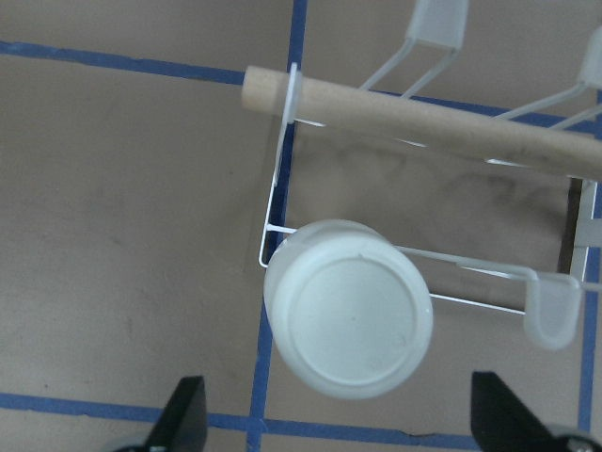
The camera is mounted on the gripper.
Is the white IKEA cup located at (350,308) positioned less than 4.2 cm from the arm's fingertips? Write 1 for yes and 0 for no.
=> 1
